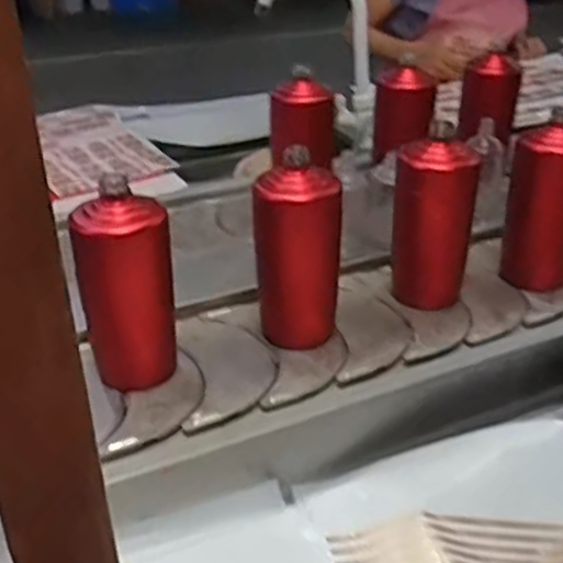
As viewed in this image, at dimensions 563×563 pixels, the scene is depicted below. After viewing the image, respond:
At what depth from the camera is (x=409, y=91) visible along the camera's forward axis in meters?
0.982

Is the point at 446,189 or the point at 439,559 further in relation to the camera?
the point at 446,189

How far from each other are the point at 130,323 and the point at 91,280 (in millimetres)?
50

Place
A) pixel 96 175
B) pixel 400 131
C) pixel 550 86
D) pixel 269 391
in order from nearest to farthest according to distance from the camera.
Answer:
pixel 269 391 → pixel 400 131 → pixel 96 175 → pixel 550 86

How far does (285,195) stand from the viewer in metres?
0.678

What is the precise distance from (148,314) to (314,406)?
16.8 cm

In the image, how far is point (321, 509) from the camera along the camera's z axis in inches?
23.59

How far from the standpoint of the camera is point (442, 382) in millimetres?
683

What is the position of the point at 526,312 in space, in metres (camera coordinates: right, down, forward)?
(0.261, 0.033, 0.797)

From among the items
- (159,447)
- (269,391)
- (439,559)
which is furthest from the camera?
(269,391)

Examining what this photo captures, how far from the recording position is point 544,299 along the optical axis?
32.21 inches

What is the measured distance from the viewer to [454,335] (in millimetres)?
754

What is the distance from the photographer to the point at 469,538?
0.564 metres

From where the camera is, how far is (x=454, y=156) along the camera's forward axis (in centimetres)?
75.0

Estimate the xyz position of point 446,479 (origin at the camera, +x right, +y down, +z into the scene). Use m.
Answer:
(0.141, 0.169, 0.634)

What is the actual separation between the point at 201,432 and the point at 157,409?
53 millimetres

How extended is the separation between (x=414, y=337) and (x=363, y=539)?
254 mm

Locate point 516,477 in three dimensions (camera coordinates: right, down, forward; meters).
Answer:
(0.200, 0.168, 0.633)

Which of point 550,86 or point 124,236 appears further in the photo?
point 550,86

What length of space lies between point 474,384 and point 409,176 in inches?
8.34

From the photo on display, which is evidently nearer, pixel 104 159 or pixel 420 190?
pixel 420 190

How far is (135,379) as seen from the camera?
682 millimetres

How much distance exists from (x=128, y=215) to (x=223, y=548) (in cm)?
28.0
